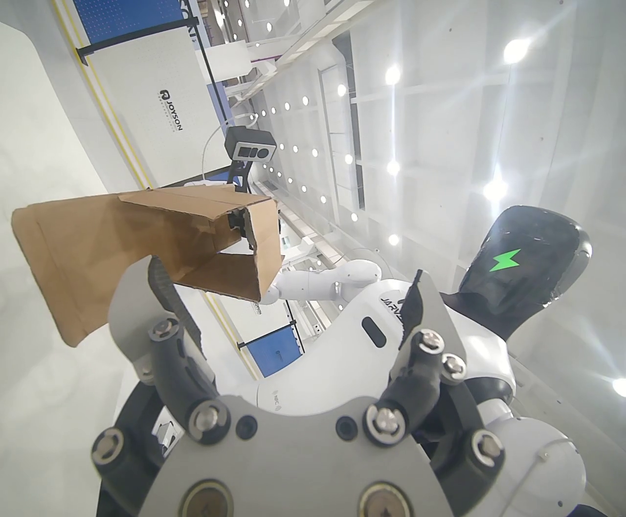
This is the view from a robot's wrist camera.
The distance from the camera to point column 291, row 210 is 7.7 m.
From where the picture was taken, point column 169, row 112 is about 2.4 m away.
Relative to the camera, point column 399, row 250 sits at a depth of 5.4 m.
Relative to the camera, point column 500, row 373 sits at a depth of 0.3 m.
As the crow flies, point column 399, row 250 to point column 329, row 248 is 2.1 m.
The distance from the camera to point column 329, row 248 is 6.9 m.
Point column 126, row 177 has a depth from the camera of 2.3 m.
